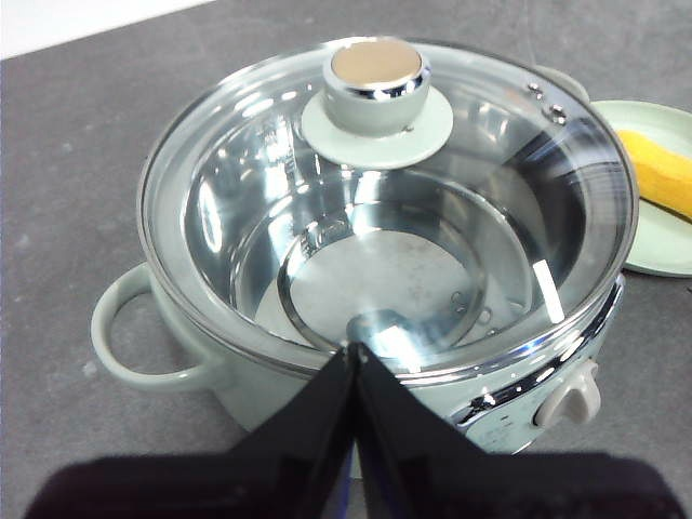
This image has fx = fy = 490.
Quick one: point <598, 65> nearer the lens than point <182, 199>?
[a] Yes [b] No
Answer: b
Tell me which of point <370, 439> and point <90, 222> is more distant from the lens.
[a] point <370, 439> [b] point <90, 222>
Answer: b
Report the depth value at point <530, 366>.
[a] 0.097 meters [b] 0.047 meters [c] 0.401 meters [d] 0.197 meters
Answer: d
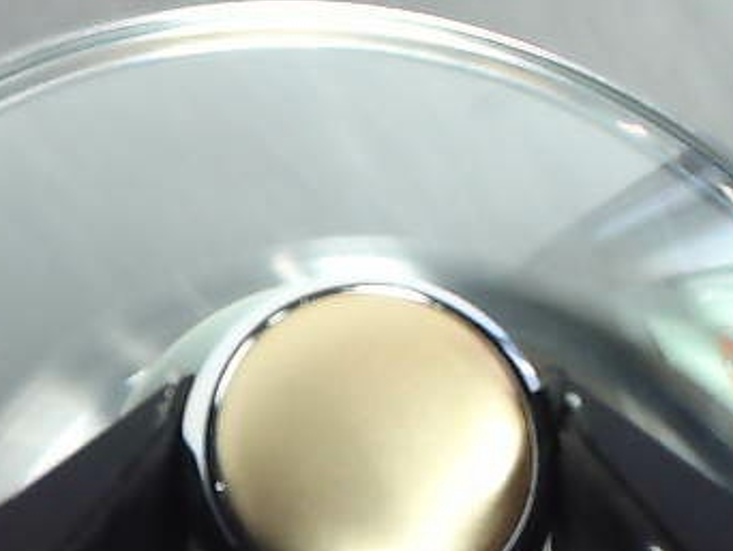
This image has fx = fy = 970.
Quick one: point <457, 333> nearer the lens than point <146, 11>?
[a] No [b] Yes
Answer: b
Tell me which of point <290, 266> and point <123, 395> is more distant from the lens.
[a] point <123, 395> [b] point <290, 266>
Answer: b
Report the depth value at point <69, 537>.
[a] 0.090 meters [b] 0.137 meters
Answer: a
